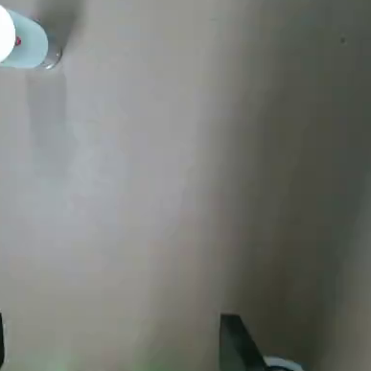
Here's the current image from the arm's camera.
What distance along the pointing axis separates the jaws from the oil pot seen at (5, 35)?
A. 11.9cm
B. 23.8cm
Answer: B
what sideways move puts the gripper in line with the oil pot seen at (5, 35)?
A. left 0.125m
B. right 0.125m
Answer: A
